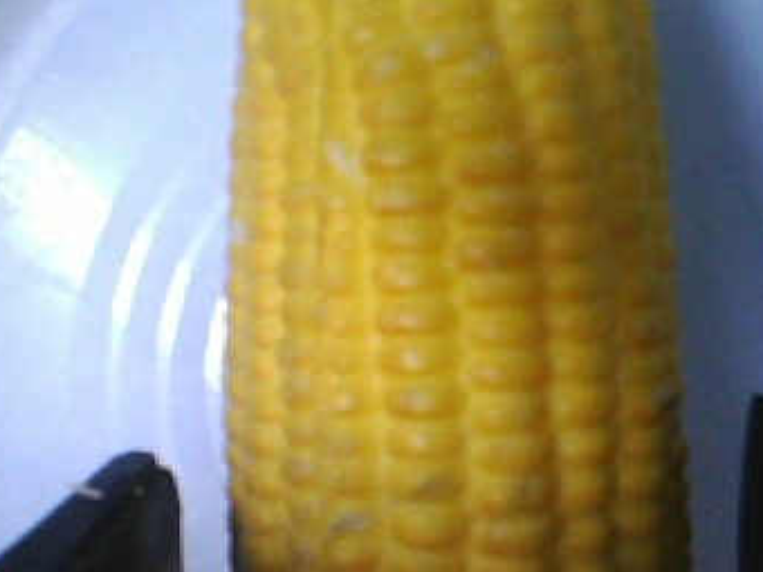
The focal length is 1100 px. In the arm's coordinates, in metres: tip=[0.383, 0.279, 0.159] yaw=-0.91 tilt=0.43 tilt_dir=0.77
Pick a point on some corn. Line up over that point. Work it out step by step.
Corn: pixel (461, 490)
Where the gripper would land: (474, 526)
Error right in the picture ≈ 0.000 m
Error up in the picture ≈ 0.006 m
Picture right, in the arm's axes = (cos(yaw), sin(yaw)) = (cos(-0.91), sin(-0.91)) = (0.614, -0.790)
Picture up, in the arm's axes = (-sin(yaw), cos(yaw)) = (0.790, 0.614)
Move = error right * picture right + error up * picture up = 0.000 * (0.614, -0.790) + 0.006 * (0.790, 0.614) = (0.005, 0.004) m
New position = tip + move = (0.383, 0.279) + (0.005, 0.004) = (0.388, 0.283) m
Length of the move = sqrt(0.005^2 + 0.004^2) = 0.006 m
Lined up already (within 0.02 m)? 0.006 < 0.02, so yes
